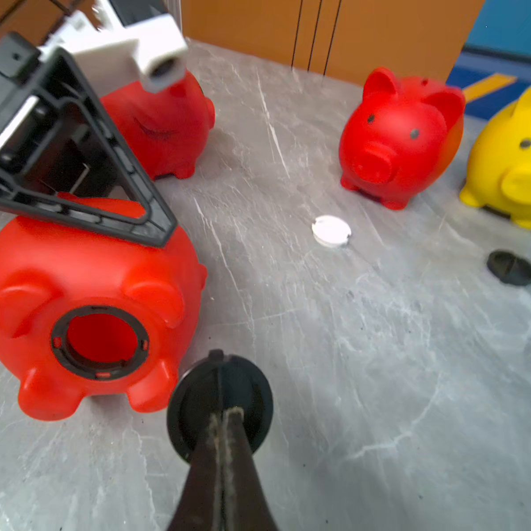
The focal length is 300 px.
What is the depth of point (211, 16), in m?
0.67
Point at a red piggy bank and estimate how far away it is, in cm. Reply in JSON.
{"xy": [83, 275], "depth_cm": 12.6}
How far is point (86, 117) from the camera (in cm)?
12.0
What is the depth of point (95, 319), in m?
0.15
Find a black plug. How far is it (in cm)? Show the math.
Location: (220, 394)
Endpoints: (167, 412), (272, 395)
Apparent size = √((272 - 167)² + (412 - 395)²) = 106 px
Actual size ≈ 3.6 cm
Distance from the camera = focal length · actual size / apparent size = 300 · 3.6 / 106 = 10.2 cm
